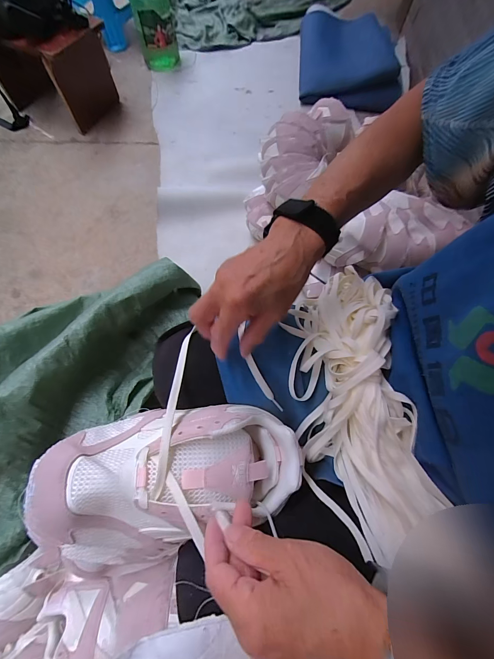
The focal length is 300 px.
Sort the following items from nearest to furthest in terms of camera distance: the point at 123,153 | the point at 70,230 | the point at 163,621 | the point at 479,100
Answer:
the point at 479,100
the point at 163,621
the point at 70,230
the point at 123,153

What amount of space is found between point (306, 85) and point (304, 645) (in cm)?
165.8

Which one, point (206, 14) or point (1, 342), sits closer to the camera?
point (1, 342)

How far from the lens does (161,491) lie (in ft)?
0.845

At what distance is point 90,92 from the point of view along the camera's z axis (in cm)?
118.6

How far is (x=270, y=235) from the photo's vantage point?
0.271m

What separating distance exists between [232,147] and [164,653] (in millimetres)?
1359

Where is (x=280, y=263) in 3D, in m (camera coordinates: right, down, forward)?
(0.028, -0.055, 0.248)

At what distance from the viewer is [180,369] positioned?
1.033 ft

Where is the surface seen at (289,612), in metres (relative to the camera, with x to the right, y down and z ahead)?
(0.024, 0.157, 0.164)

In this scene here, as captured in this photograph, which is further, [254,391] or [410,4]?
[410,4]

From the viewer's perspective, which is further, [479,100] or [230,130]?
[230,130]

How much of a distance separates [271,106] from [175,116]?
41.3 centimetres

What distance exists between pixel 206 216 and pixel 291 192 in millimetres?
353

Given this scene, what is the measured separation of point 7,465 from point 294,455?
1.658 ft

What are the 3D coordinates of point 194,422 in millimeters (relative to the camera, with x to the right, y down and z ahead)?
(-52, 91, 291)

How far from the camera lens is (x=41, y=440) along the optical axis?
54.4cm

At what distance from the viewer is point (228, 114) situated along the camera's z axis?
1.250 metres

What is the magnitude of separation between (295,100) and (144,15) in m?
0.748

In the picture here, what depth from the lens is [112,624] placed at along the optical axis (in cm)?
41.8

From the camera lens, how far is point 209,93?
1330 millimetres

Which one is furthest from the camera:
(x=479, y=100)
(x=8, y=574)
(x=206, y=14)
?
(x=206, y=14)

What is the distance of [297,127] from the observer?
0.722 m
